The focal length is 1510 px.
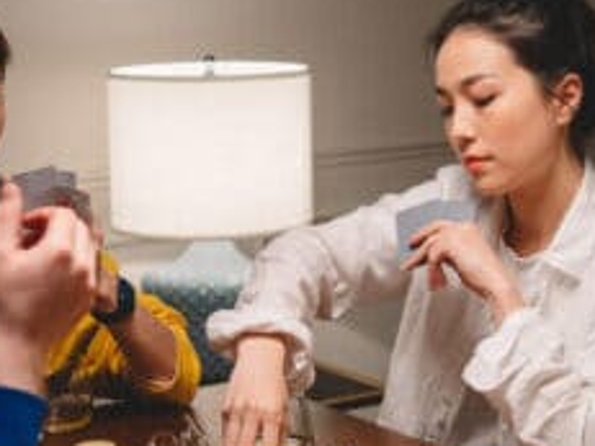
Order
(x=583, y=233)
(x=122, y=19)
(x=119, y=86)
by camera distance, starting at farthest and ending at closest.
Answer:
(x=122, y=19) > (x=119, y=86) > (x=583, y=233)

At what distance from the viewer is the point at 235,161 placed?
2556mm

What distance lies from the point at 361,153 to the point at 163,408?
1324mm

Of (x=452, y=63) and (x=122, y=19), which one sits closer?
(x=452, y=63)

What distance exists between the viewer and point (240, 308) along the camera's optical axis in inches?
87.6

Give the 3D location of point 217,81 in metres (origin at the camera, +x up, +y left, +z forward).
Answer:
(0.23, 0.13, 2.51)

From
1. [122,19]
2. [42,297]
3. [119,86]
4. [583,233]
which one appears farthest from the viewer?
[122,19]

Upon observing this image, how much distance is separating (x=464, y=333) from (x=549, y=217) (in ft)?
0.72

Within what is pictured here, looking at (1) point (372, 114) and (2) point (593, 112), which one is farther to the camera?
(1) point (372, 114)

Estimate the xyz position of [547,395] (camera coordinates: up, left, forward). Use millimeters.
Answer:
(-214, -309, 1845)

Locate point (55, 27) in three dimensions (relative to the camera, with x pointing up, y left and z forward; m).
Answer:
(0.38, 0.47, 2.99)

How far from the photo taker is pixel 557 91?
2232mm

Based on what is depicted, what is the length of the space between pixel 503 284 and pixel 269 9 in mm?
1405

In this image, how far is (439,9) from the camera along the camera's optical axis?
3.49 meters

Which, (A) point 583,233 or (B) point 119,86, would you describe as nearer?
(A) point 583,233

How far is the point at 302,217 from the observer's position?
269 centimetres

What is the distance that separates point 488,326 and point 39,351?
116 cm

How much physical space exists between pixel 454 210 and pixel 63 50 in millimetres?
1115

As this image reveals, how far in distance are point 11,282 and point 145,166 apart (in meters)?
1.40

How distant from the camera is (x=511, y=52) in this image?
2209 millimetres

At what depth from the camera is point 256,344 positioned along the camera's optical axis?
202 cm

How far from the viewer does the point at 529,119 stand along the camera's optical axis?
220cm

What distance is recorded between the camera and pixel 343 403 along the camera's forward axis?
2.76 meters
